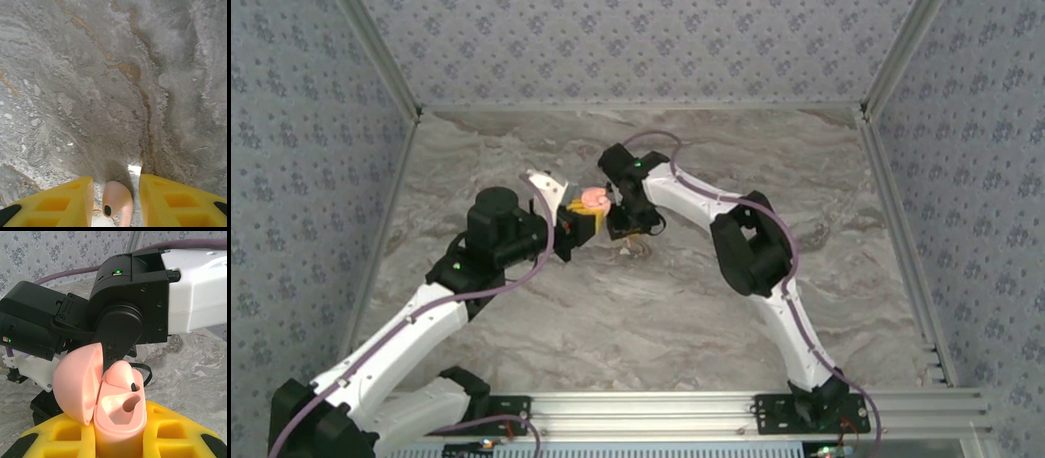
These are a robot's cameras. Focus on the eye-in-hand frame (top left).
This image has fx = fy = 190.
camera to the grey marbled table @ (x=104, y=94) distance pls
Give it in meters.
roughly 0.083 m
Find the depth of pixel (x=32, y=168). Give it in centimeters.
roughly 10.5 cm
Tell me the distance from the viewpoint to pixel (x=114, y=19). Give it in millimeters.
roughly 72 mm
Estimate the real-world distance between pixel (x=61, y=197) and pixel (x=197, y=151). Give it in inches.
roughly 2.4 in
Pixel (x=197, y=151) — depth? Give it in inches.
roughly 3.2 in
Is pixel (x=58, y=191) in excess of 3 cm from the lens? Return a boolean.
true
